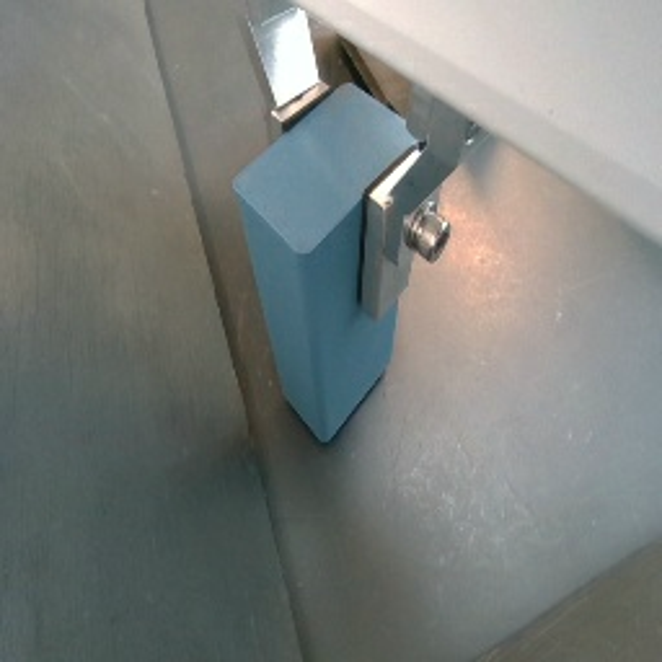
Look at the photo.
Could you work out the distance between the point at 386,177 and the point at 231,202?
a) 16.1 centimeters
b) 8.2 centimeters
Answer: a
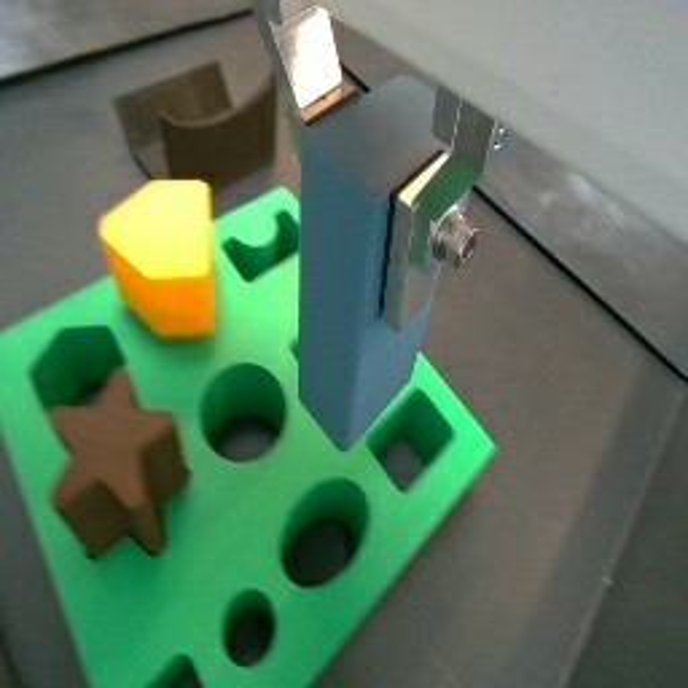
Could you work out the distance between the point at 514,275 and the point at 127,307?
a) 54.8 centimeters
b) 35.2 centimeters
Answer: b
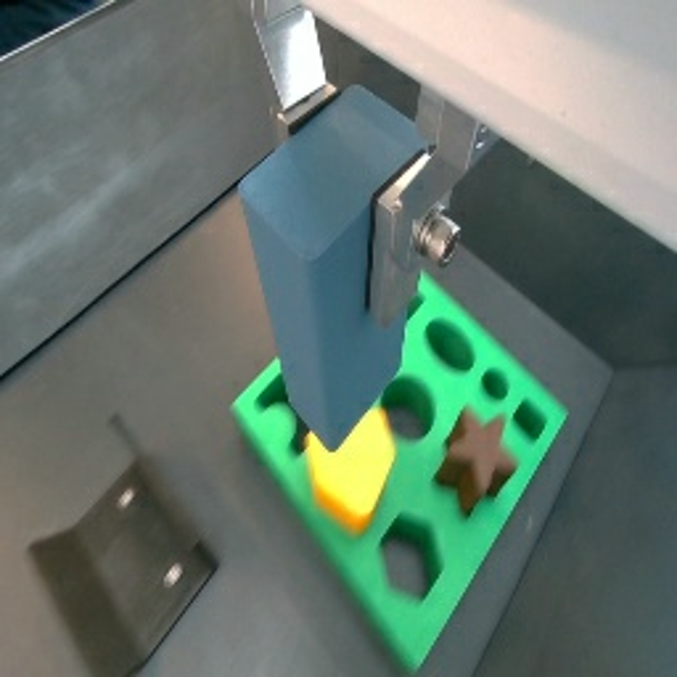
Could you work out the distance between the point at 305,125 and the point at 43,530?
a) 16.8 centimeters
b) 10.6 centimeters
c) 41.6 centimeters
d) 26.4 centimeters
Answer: c
